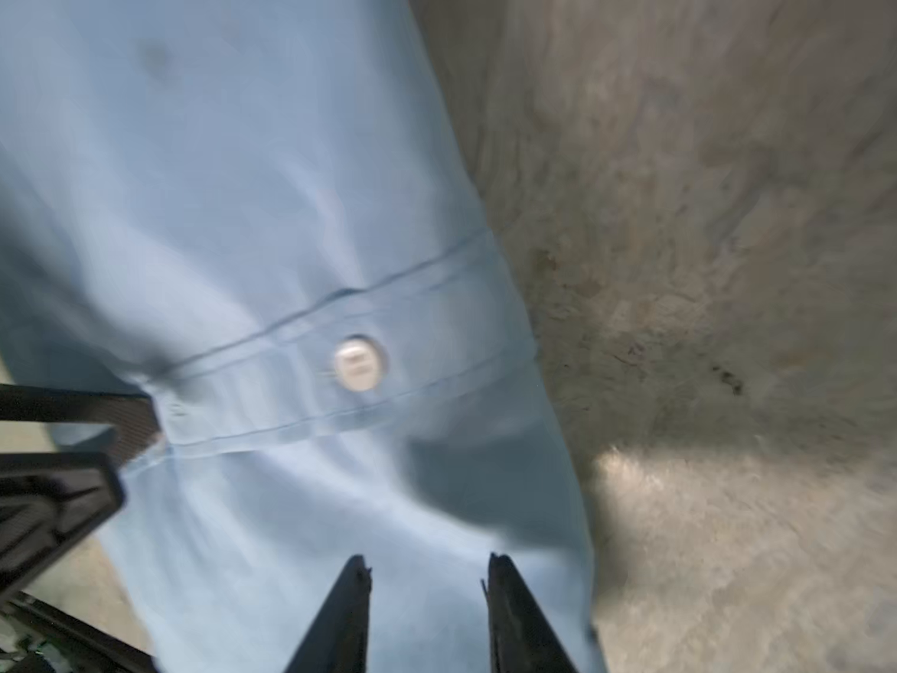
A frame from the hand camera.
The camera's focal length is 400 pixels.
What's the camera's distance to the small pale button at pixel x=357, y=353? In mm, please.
102 millimeters.
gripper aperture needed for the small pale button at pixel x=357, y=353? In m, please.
0.013 meters.
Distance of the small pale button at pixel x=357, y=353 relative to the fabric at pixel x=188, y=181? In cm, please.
5.7 centimeters.
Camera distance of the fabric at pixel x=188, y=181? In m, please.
0.097 meters.
